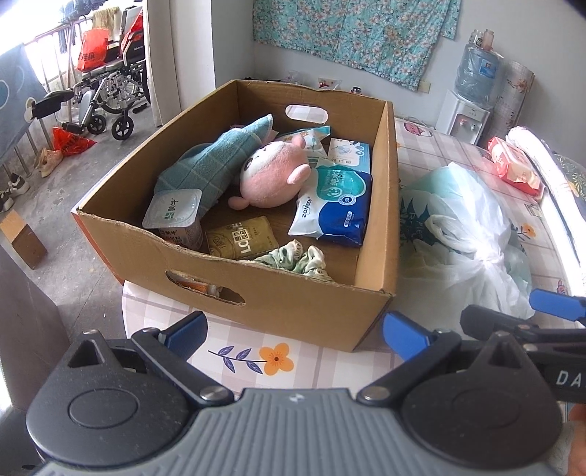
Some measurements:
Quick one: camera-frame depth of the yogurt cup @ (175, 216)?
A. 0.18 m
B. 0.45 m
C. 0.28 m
C

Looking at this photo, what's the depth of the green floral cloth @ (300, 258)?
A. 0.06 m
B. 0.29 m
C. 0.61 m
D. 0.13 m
B

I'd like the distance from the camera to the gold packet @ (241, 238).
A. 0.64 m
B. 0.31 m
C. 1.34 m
B

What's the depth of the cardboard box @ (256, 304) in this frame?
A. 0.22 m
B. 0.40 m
A

